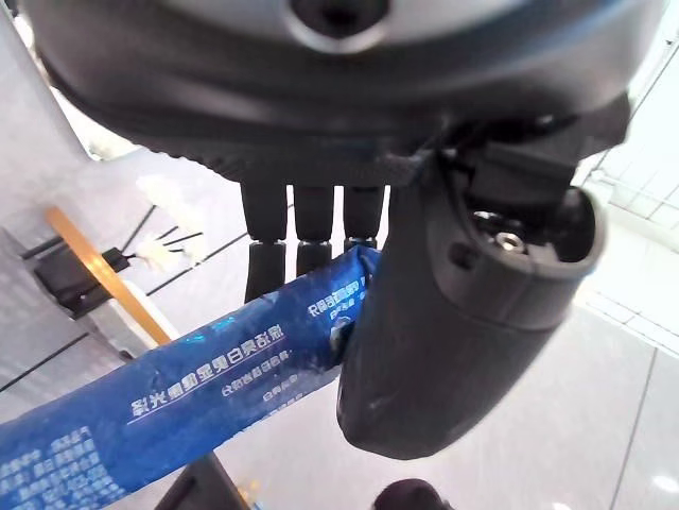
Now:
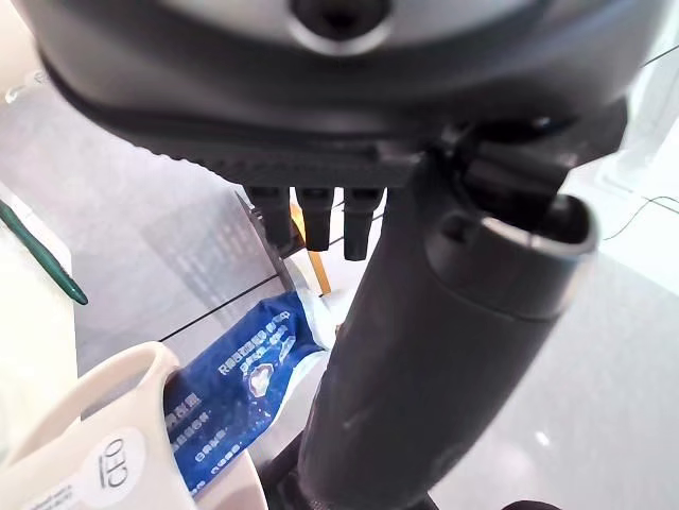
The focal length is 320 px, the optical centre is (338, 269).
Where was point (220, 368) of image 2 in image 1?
moved
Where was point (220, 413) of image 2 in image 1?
moved
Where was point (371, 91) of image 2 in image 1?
on the gripper
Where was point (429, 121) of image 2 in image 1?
on the gripper
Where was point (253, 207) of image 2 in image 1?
moved
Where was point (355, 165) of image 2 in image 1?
on the gripper
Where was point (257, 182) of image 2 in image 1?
on the gripper
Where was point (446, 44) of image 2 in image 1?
on the gripper
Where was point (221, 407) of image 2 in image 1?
moved
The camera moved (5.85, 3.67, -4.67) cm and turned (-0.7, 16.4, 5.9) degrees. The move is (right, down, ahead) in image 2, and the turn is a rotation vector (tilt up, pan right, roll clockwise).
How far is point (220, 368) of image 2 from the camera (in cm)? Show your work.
In image 1: it moved, so can't triangulate
Depth ≈ 6.7 cm
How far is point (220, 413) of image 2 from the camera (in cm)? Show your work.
In image 1: it moved, so can't triangulate
Depth ≈ 7.2 cm
